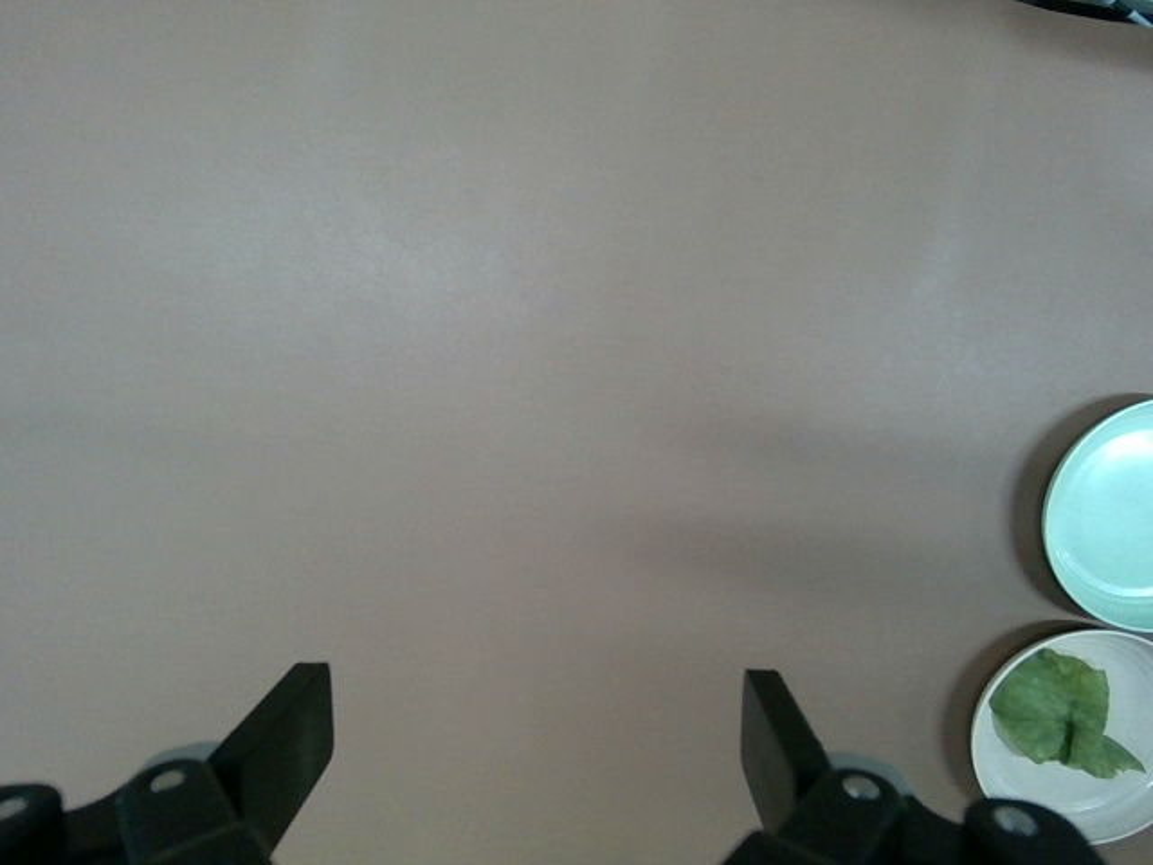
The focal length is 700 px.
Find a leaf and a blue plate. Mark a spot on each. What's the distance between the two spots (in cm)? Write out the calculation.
Leaf: pixel (1051, 703), depth ≈ 59.4 cm
Blue plate: pixel (1099, 503), depth ≈ 58.4 cm
Gap in the image plane ≈ 17.6 cm
Depth gap = 59.4 − 58.4 = 1.0 cm
Total distance = √(gap in the image plane² + depth gap²) = √(17.6² + 1.0²) = 17.6 cm
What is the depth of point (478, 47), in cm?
54.9
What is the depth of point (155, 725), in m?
0.63
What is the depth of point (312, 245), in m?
0.57
